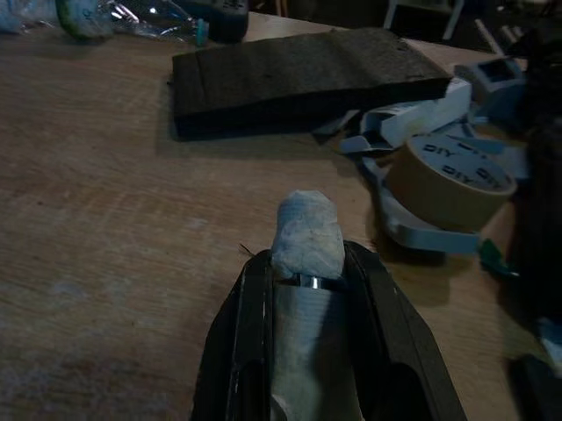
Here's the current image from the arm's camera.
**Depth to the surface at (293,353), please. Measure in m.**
The camera is 0.08 m from the surface at (293,353).

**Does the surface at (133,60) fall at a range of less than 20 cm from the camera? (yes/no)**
no

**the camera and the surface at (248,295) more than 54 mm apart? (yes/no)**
yes

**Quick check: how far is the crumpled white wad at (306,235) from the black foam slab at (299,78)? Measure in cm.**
Somewhere around 22 cm.

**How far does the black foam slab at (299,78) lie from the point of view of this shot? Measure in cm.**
Estimated at 29 cm.

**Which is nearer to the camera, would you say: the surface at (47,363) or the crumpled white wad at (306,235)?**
The crumpled white wad at (306,235), it seems.

